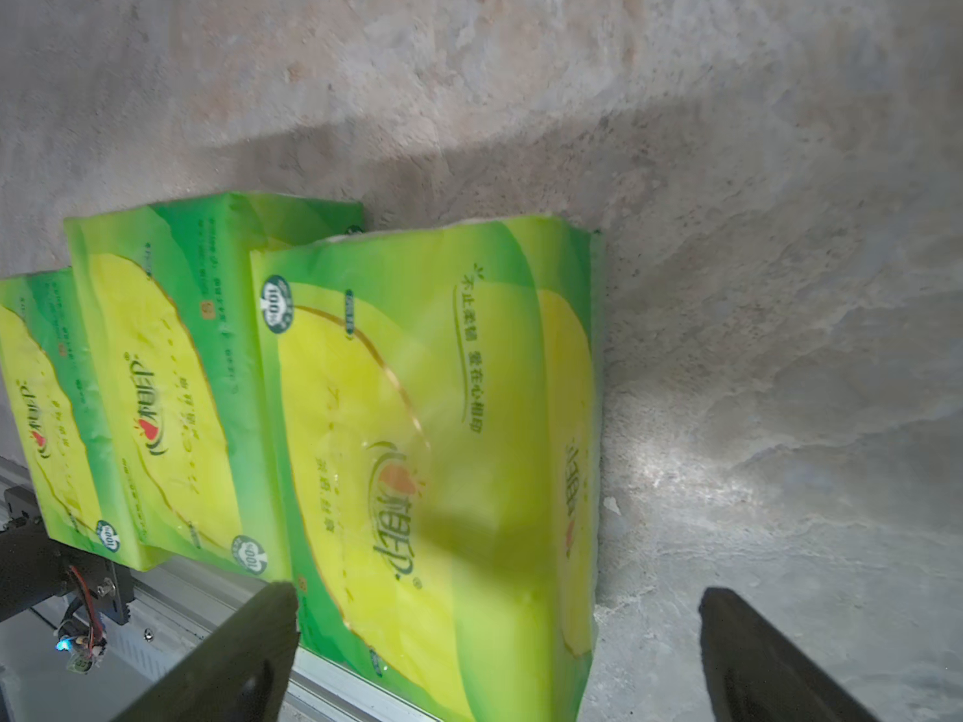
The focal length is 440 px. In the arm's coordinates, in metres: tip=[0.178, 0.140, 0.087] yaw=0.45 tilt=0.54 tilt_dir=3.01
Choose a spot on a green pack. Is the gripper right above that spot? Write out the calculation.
Green pack: at (161, 258)
Going straight down, the gripper lands at: (528, 557)
Error right in the image ≈ -0.136 m
Error up in the image ≈ 0.069 m
Image right, in the arm's axes = (cos(yaw), sin(yaw)) = (cos(0.45), sin(0.45)) = (0.900, 0.435)
Image up, in the arm's axes = (-sin(yaw), cos(yaw)) = (-0.435, 0.900)
Move = error right * image right + error up * image up = -0.136 * (0.900, 0.435) + 0.069 * (-0.435, 0.900) = (-0.152, 0.003) m
New position = tip + move = (0.178, 0.140) + (-0.152, 0.003) = (0.026, 0.143) m
Distance to move = sqrt((-0.152)^2 + 0.003^2) = 0.152 m
Lined up (within 0.02 m)? 0.152 >= 0.02, so no
